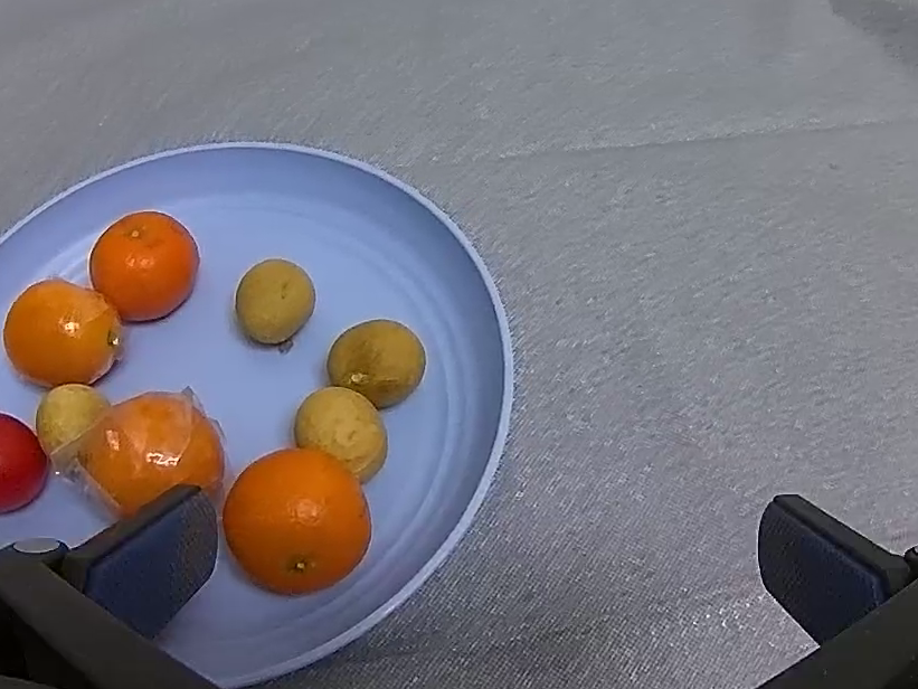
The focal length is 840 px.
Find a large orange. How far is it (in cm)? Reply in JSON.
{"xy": [294, 511], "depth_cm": 20.3}
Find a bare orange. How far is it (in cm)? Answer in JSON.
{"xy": [64, 334], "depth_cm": 24.1}
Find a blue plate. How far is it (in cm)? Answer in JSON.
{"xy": [375, 249], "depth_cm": 29.1}
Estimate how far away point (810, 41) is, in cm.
38.4
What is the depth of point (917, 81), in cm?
36.9
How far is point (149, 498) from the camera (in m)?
0.208
